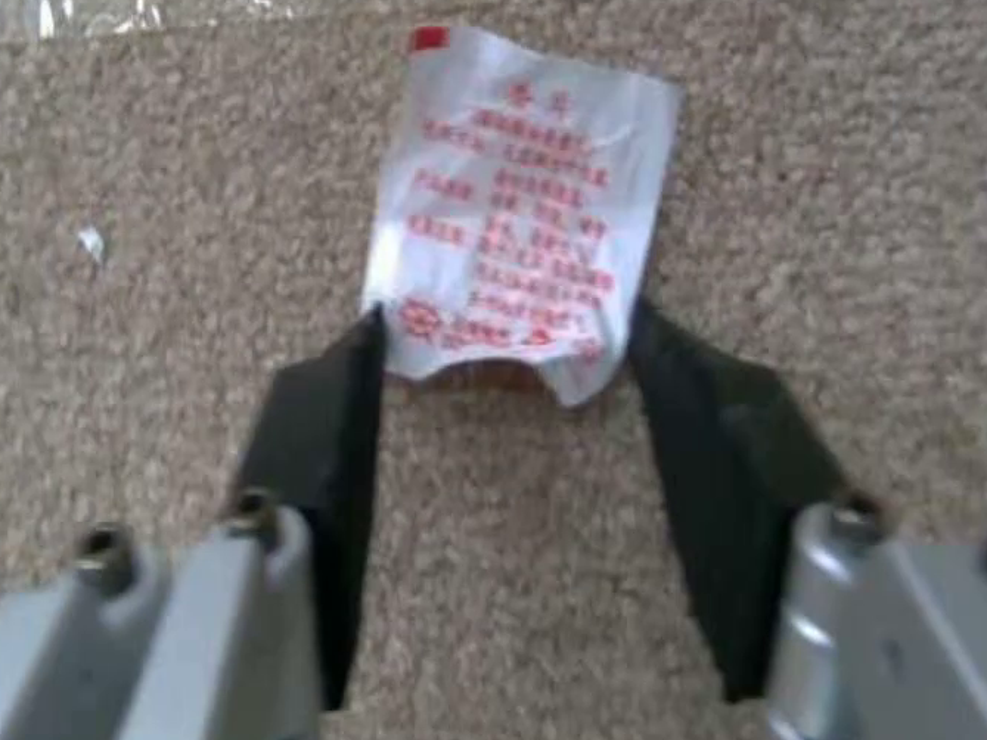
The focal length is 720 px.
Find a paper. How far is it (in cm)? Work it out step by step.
Position in the image: (525, 159)
Endpoints: (380, 190), (646, 249)
Apparent size = √((646 − 380)² + (249 − 190)²) = 272 px
True size ≈ 4.9 cm
Depth = focal length × true size / apparent size = 720 × 4.9 / 272 = 13.0 cm
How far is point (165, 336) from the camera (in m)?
0.136
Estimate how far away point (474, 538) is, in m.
0.124
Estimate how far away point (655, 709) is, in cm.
11.7
